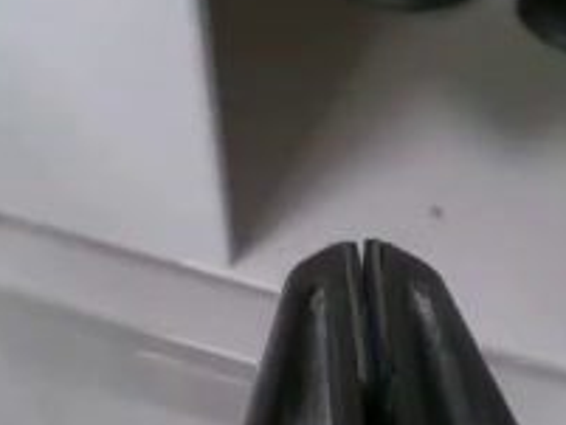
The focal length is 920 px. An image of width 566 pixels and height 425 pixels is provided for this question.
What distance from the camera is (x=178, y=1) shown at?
1.379 feet

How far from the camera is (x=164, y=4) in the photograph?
42.5cm

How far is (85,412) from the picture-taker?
818mm

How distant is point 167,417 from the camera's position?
80.2cm

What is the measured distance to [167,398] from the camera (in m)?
0.810
